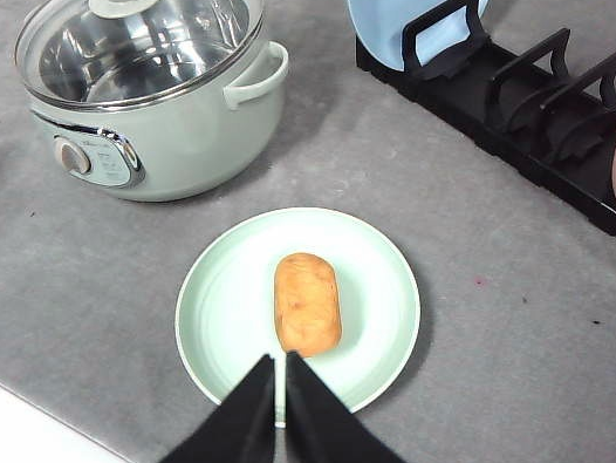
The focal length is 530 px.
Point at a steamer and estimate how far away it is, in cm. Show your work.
Location: (157, 94)
Edges: (25, 83), (283, 83)
Span in the image = 283 - 25 = 258 px
True span ~ 23.0 cm
Depth = focal length * true span / span in the image = 530 * 23.0 / 258 = 47.2 cm
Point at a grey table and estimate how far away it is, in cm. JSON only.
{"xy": [35, 258], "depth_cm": 52.9}
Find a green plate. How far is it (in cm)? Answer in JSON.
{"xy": [227, 317], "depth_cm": 45.4}
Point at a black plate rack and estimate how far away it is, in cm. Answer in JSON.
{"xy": [549, 128], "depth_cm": 51.1}
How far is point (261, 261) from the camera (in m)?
0.48
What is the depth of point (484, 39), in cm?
59.2
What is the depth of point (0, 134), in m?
0.65
